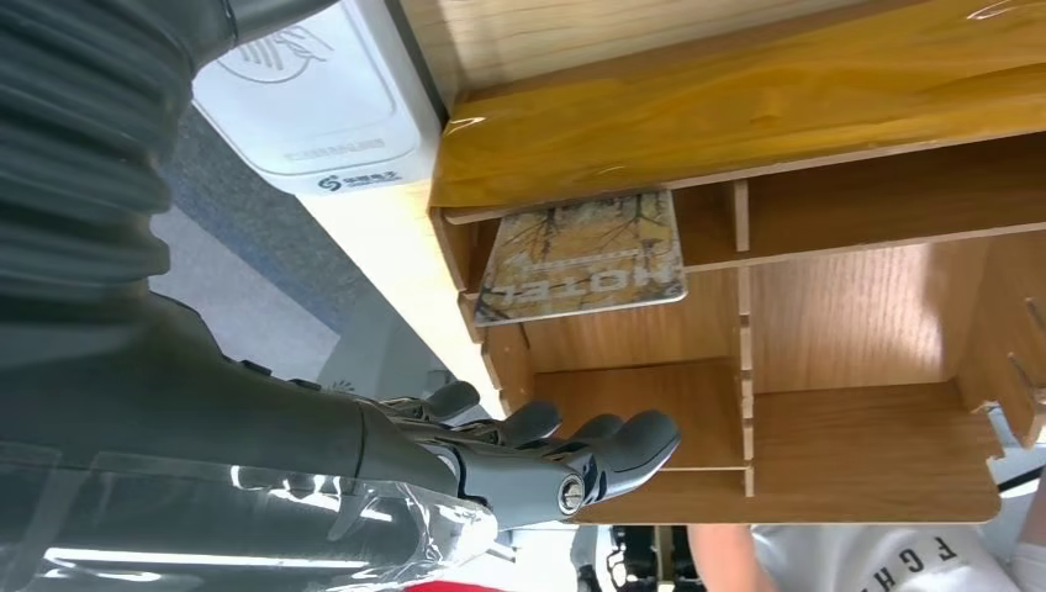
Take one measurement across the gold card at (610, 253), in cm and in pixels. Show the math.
Actual size ≈ 5.3 cm
Edges: (485, 270), (678, 244)
Size in the image = √((678 − 485)² + (270 − 244)²) = 195 px
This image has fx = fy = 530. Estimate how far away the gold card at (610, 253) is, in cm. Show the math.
Depth = focal length × actual size / size in the image = 530 × 5.3 / 195 = 14.4 cm
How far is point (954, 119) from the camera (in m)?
0.14
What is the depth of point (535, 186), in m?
0.17
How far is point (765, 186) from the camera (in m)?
0.18
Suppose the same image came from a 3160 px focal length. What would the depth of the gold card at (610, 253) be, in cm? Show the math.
Depth = focal length × actual size / size in the image = 3160 × 5.3 / 195 = 85.9 cm
